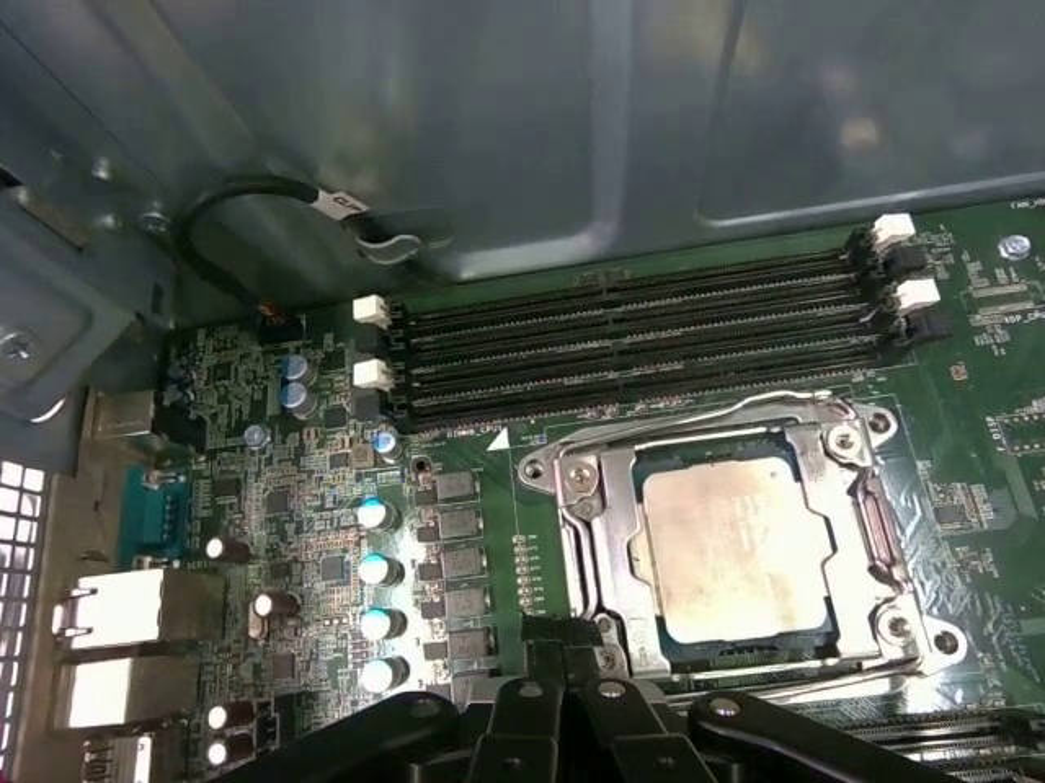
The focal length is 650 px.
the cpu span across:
5.0 centimeters
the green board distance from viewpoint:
19.0 centimeters
